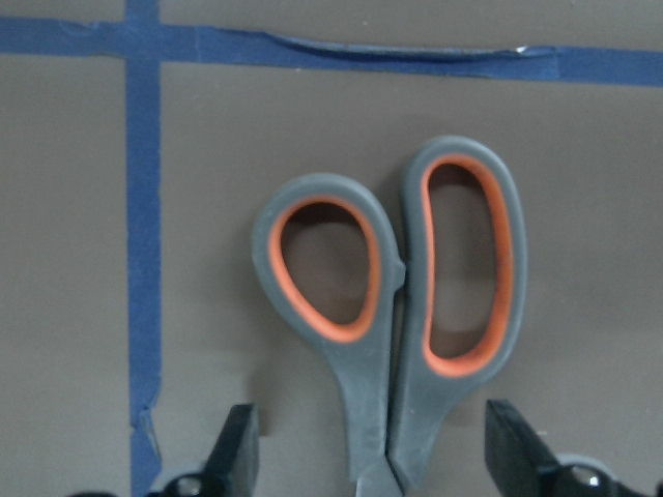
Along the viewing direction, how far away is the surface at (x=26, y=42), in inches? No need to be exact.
5 in

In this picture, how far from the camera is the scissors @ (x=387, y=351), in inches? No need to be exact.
6 in

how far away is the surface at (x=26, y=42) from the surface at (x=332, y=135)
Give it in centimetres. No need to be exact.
9 cm

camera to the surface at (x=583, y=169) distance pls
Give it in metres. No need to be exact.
0.14 m

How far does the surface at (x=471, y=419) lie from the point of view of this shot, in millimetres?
153 mm

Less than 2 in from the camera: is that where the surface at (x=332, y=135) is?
no

